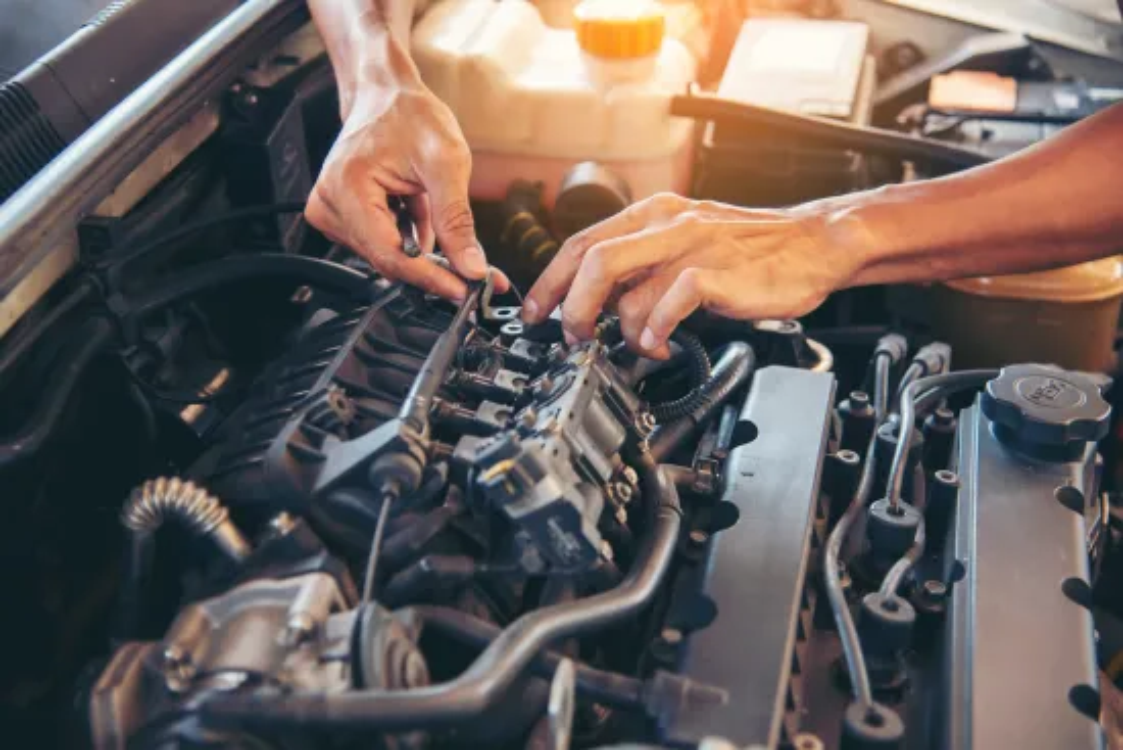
* **spatial distance the spot at pixel column 393, row 97 to the oil filler cap at column 1046, row 405:** 46.9 cm
* **the rubber hose at column 486, row 663–the spot at pixel column 640, row 66 distance:** 62.3 cm
* **real distance the spot at pixel column 119, row 244 to the spot at pixel column 1005, row 622:** 56.3 cm
* **lens-to-oil filler cap at column 1046, row 405 distance:** 108.6 cm
* **the rubber hose at column 486, row 663/the spot at pixel column 640, row 66 closer to camera:** the rubber hose at column 486, row 663
* **the spot at pixel column 393, row 97 distance from lens:** 117.9 cm
* **range to the spot at pixel column 1005, row 622:** 97.2 cm
* **depth reading for the spot at pixel column 119, row 244:** 106.4 cm
